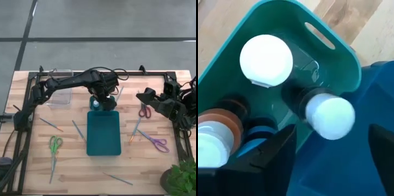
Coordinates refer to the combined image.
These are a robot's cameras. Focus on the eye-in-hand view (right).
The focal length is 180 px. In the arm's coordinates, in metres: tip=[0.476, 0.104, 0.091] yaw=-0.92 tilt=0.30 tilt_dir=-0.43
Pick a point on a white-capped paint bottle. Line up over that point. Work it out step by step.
White-capped paint bottle: at (328, 115)
Spot straight below the gripper: (303, 98)
Error right in the image ≈ -0.004 m
Error up in the image ≈ 0.011 m (as if seen from straight overhead; perspective puts the point's pixel below the landing spot)
Image right, in the arm's axes = (cos(yaw), sin(yaw)) = (cos(-0.92), sin(-0.92)) = (0.606, -0.796)
Image up, in the arm's axes = (-sin(yaw), cos(yaw)) = (0.796, 0.606)
Move = error right * image right + error up * image up = -0.004 * (0.606, -0.796) + 0.011 * (0.796, 0.606) = (0.006, 0.010) m
Goal = tip + move = (0.476, 0.104) + (0.006, 0.010) = (0.482, 0.114) m
Length of the move = sqrt(0.006^2 + 0.010^2) = 0.012 m
Lined up before the move (within 0.02 m)? 0.012 < 0.02, so yes
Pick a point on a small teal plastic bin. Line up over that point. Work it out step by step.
Small teal plastic bin: at (336, 65)
Spot straight below the gripper: (303, 98)
Error right in the image ≈ 0.029 m
Error up in the image ≈ 0.040 m
Image right, in the arm's axes = (cos(yaw), sin(yaw)) = (cos(-0.92), sin(-0.92)) = (0.606, -0.796)
Image up, in the arm's axes = (-sin(yaw), cos(yaw)) = (0.796, 0.606)
Move = error right * image right + error up * image up = 0.029 * (0.606, -0.796) + 0.040 * (0.796, 0.606) = (0.049, 0.001) m
Goal = tip + move = (0.476, 0.104) + (0.049, 0.001) = (0.525, 0.105) m
Length of the move = sqrt(0.049^2 + 0.001^2) = 0.049 m
Lined up before the move (within 0.02 m)? 0.049 >= 0.02, so no
